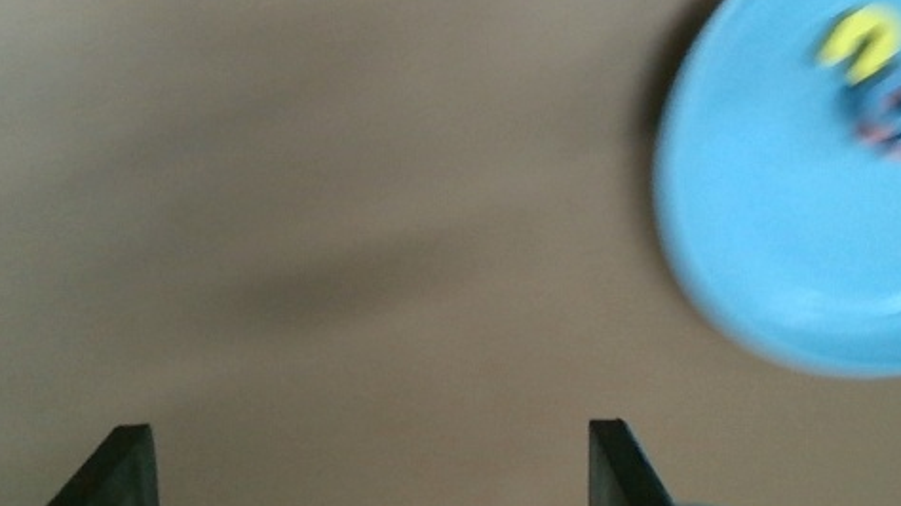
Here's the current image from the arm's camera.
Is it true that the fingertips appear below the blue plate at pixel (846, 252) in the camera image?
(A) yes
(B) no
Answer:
A
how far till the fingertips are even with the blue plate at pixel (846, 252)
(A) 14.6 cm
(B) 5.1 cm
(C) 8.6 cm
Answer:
A
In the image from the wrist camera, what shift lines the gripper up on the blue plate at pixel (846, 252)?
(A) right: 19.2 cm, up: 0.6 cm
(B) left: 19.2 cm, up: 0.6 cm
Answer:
A
